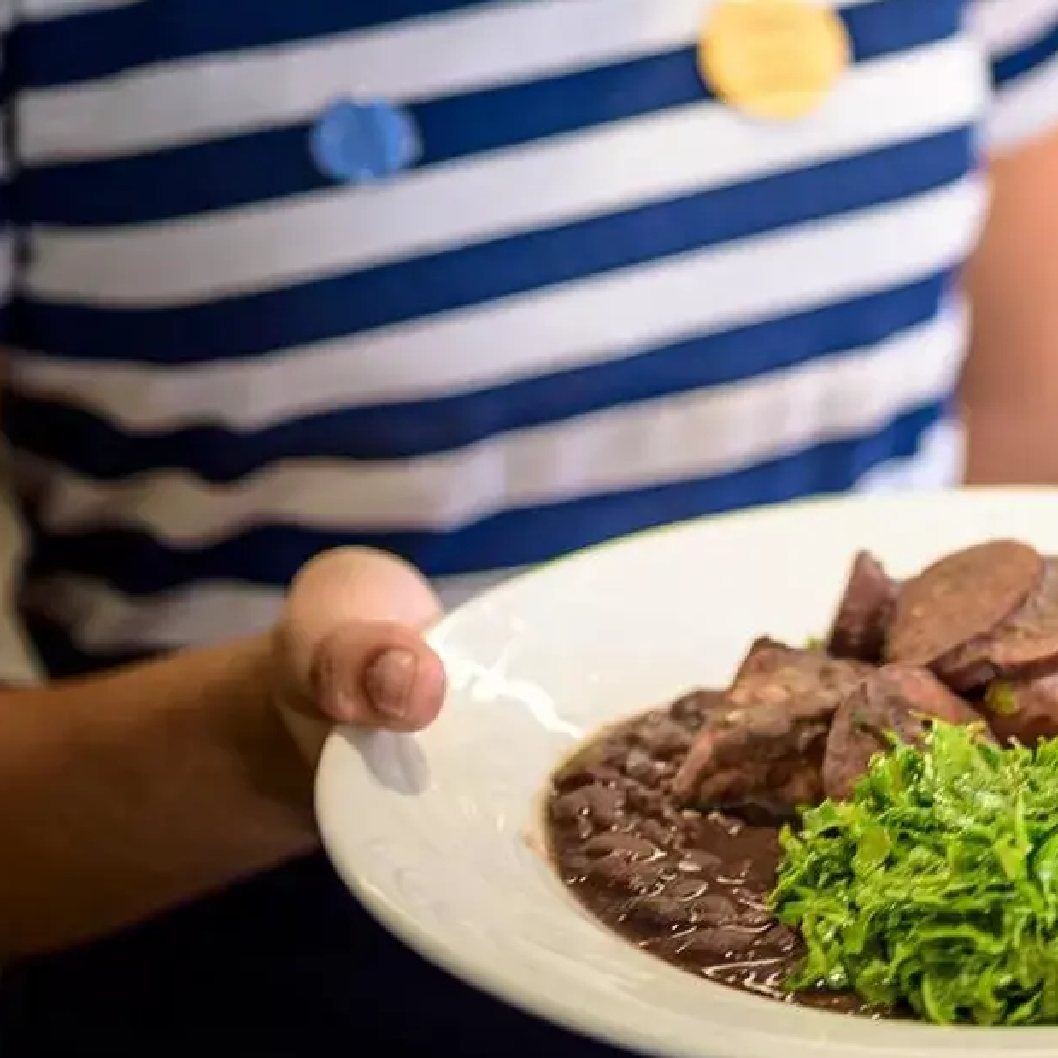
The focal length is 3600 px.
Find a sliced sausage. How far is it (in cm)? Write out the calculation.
Location: (961, 599)
Edge pixels: (886, 652), (1041, 551)
Span in pixels = √((1041 - 886)² + (652 - 551)²) = 185 px
True span ≈ 4.2 cm
Depth = focal length × true span / span in pixels = 3600 × 4.2 / 185 = 81.7 cm
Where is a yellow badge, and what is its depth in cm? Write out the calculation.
Location: (773, 52)
Edge pixels: (703, 47), (850, 58)
Span in pixels = √((850 - 703)² + (58 - 47)²) = 147 px
True span ≈ 3.7 cm
Depth = focal length × true span / span in pixels = 3600 × 3.7 / 147 = 90.6 cm
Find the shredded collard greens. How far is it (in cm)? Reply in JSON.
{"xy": [1005, 884], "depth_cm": 73.2}
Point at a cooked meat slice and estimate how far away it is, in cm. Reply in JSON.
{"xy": [1048, 631], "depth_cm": 80.2}
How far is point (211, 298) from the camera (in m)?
0.86
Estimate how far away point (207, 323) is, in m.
0.87
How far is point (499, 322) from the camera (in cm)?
88.1
